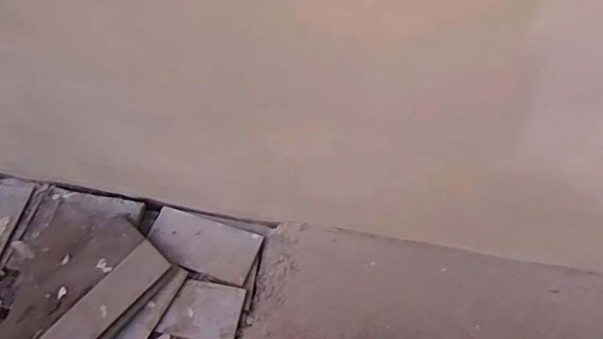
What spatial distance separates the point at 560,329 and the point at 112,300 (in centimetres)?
68.2

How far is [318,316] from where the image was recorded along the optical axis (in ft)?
2.53

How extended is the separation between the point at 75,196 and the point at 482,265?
72.5cm

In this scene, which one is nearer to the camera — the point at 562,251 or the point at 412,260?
the point at 562,251

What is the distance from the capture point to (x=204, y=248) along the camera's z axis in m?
0.87

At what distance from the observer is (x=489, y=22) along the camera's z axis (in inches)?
15.15

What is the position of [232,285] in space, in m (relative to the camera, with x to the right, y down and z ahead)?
(-0.107, 0.187, 0.826)

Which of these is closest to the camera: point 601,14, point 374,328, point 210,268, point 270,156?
point 601,14

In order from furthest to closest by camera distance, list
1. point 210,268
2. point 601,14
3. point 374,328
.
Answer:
1. point 210,268
2. point 374,328
3. point 601,14

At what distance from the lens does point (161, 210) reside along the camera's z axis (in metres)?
0.93

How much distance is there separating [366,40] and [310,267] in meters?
0.47

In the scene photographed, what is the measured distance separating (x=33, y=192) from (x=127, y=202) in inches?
7.89

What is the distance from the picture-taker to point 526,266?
2.446ft

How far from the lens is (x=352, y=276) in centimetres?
78.8

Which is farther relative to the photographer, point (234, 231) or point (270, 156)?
point (234, 231)

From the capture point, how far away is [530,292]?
724 millimetres

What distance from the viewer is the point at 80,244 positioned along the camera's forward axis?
2.959 feet

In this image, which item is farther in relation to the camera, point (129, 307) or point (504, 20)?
point (129, 307)

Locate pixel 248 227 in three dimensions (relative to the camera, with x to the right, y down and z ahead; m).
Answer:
(-0.090, 0.102, 0.898)

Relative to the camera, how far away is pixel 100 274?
0.86 m

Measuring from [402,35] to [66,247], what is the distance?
728mm

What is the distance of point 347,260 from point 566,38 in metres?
0.51

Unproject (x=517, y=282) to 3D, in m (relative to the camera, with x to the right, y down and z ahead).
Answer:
(0.331, 0.174, 0.734)
